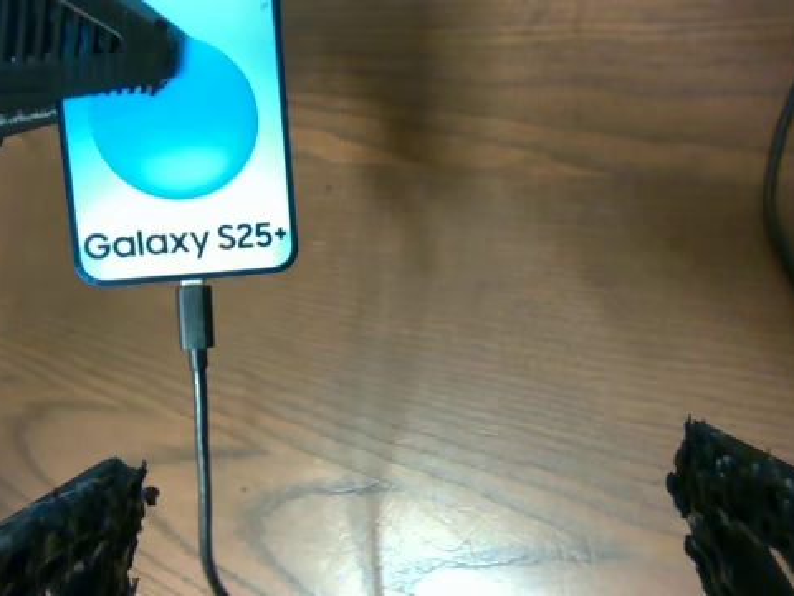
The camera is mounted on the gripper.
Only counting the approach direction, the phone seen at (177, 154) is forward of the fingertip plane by 0.110 meters.
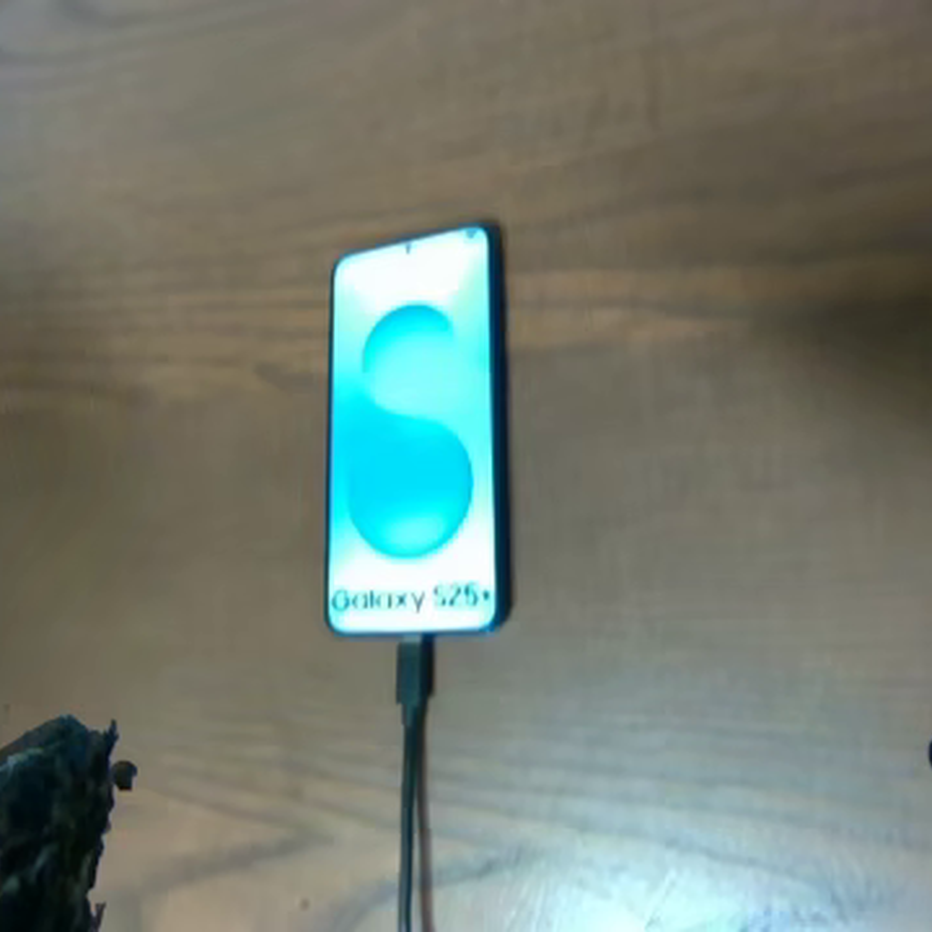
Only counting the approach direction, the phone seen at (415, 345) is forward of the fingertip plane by 0.250 meters.
